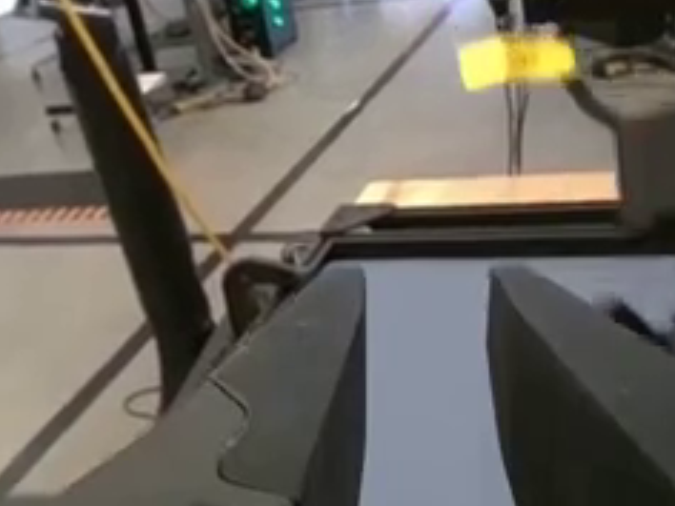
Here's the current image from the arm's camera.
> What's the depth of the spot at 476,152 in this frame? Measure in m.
About 3.12m.
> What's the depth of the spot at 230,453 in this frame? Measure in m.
About 0.07m.
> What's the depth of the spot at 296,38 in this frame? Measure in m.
About 4.95m.
